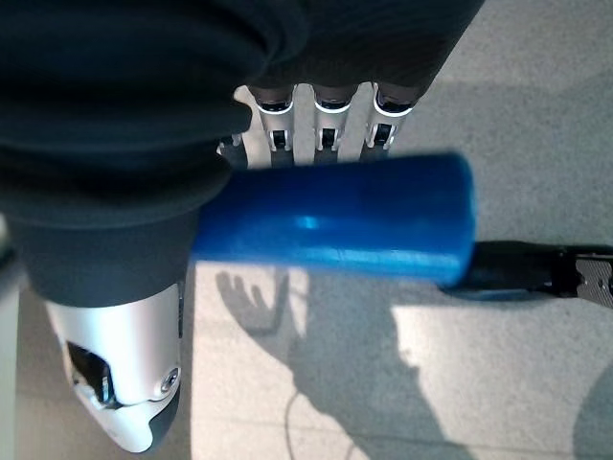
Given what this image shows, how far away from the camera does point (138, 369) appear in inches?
3.88

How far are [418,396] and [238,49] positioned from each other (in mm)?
440

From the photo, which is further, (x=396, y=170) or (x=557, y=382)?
(x=557, y=382)

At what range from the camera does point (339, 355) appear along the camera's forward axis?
1.342 ft

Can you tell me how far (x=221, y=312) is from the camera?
17.14 inches

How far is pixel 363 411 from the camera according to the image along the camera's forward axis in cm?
40.0

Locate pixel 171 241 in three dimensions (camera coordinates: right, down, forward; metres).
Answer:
(-0.028, -0.001, 0.071)

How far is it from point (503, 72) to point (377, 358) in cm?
40.8

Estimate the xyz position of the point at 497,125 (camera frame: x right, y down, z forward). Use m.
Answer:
(0.265, -0.154, 0.390)

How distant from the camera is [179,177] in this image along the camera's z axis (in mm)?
61

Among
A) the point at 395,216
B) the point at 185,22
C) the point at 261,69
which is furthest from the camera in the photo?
the point at 395,216

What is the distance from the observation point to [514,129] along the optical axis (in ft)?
1.267

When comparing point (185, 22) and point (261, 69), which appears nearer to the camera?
point (185, 22)

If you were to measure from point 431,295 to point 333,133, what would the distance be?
293 millimetres

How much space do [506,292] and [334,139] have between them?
0.304 metres

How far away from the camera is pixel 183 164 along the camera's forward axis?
0.199 ft

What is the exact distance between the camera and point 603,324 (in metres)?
0.357
